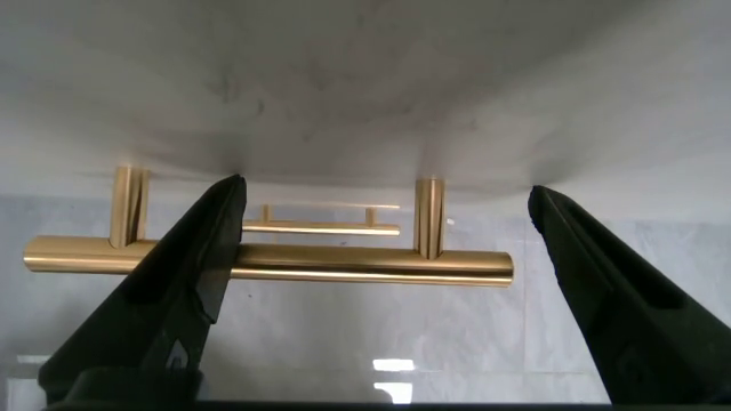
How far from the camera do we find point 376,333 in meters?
0.52

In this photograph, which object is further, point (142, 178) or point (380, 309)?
point (380, 309)

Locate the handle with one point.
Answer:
(343,265)

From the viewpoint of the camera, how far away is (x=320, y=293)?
518mm

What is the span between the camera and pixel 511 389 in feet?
1.76

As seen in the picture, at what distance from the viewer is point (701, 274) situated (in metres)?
0.56

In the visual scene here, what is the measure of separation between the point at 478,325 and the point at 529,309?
80mm

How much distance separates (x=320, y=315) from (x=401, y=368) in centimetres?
13.6

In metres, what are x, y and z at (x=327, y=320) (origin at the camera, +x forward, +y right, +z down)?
(0.517, -0.051, 0.161)

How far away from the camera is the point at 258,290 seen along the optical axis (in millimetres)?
511

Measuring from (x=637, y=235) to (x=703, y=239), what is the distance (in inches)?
4.06

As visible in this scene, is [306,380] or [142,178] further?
[306,380]

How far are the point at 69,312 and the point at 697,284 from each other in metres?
0.89

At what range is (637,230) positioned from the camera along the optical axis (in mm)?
571

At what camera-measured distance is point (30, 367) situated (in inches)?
18.72

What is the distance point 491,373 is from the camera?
0.54m

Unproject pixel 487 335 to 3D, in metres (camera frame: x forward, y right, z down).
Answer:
(0.535, 0.176, 0.188)
